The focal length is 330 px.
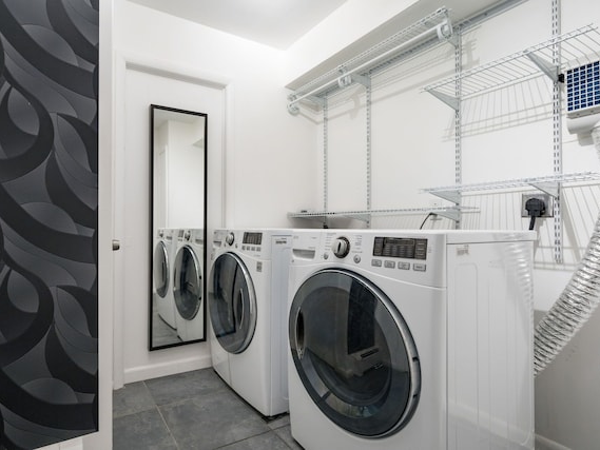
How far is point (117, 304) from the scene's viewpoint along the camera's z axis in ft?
7.05

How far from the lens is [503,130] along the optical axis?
1757 mm

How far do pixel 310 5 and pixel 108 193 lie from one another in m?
2.17

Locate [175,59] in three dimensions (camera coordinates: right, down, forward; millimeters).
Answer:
(-906, -1201, 2380)

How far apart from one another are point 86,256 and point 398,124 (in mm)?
2133

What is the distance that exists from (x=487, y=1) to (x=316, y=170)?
1655mm

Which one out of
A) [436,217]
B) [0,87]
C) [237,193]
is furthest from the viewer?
[237,193]

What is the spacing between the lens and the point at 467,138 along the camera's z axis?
191 centimetres

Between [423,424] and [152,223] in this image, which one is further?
[152,223]

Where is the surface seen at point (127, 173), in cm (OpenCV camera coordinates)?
(-118, -35, 222)

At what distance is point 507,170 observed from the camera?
5.70 feet

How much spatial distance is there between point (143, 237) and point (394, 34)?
211 centimetres

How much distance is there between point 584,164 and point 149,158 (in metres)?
2.44

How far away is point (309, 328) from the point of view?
56.9 inches

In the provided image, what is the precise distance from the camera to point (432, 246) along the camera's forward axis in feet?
3.42

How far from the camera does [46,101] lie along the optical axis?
590 millimetres

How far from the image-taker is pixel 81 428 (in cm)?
62

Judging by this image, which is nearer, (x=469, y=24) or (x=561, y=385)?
(x=561, y=385)

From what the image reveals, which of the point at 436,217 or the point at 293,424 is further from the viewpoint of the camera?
the point at 436,217

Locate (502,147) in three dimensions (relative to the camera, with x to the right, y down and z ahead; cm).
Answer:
(104, -40, 176)

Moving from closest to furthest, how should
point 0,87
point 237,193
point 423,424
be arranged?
1. point 0,87
2. point 423,424
3. point 237,193

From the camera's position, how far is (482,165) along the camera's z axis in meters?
1.84

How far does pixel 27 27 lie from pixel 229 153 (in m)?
2.03
